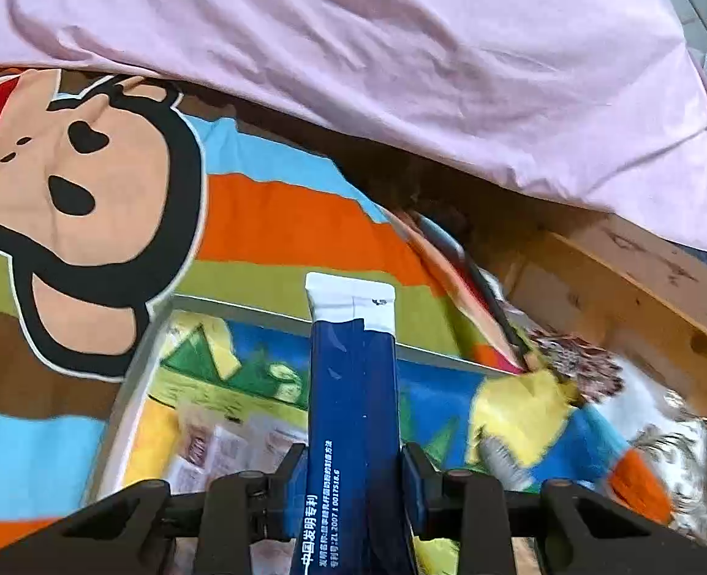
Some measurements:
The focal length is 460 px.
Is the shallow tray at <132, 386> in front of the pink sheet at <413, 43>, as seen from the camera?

yes

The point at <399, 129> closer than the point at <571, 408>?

no

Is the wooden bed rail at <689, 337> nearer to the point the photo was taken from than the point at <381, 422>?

no

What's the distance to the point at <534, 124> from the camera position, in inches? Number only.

20.6

